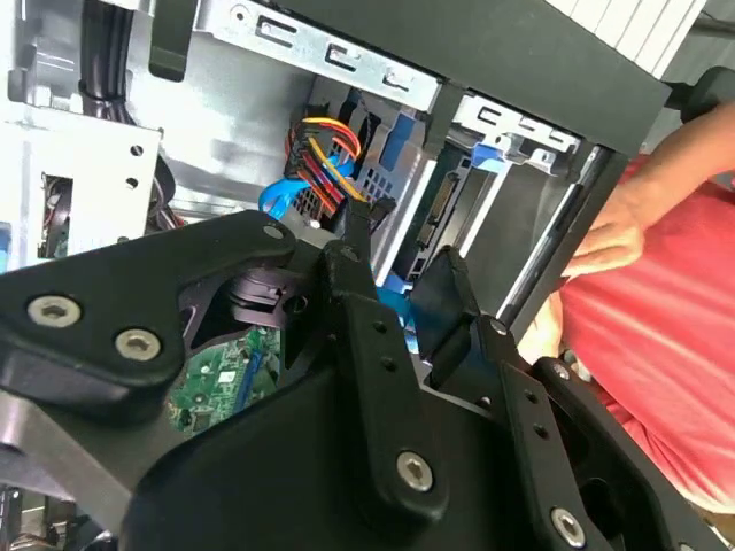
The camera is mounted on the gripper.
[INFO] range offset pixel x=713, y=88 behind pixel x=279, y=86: 32.5 centimeters
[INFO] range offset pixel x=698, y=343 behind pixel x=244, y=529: 55.3 centimeters
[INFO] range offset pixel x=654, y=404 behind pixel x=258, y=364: 26.4 centimeters
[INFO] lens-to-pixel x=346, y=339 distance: 8.6 centimeters
